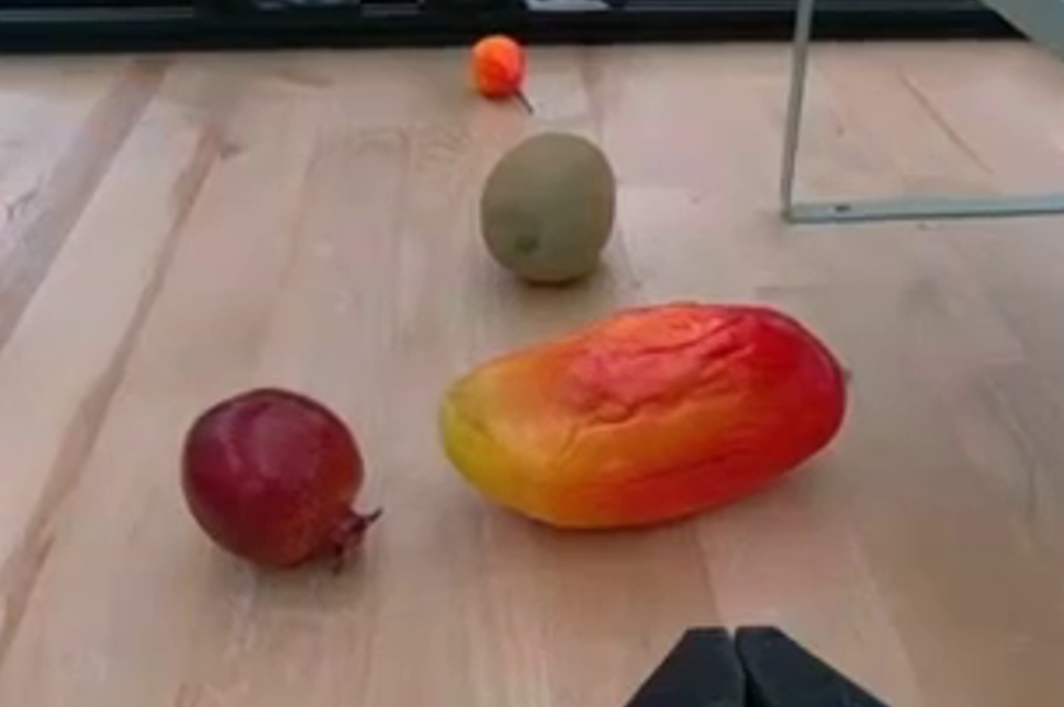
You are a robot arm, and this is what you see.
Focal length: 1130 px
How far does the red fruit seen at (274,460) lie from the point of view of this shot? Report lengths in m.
0.301 m

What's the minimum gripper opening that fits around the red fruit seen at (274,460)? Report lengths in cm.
4.7 cm

